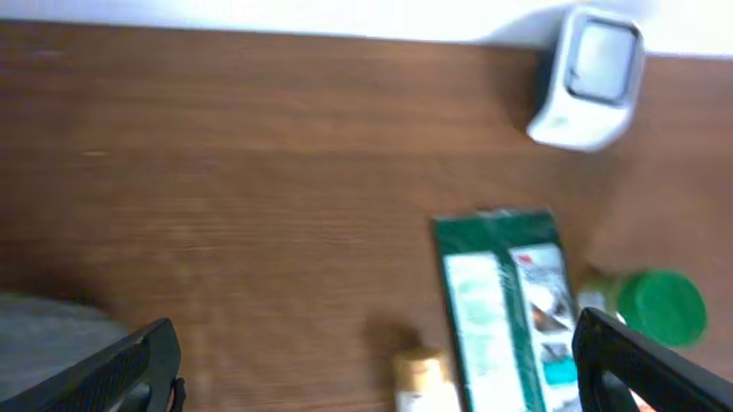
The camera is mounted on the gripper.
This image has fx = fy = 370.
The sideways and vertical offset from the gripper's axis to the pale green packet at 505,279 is 14 cm right and 16 cm down.
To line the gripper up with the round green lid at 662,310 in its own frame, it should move 25 cm right and 15 cm down.
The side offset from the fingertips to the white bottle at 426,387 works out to 5 cm right.
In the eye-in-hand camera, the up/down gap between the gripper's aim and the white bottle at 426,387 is 21 cm down.
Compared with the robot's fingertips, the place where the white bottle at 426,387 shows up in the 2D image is lower.
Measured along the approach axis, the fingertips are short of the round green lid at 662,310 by 17 cm.
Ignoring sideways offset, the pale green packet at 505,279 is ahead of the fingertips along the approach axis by 24 cm.
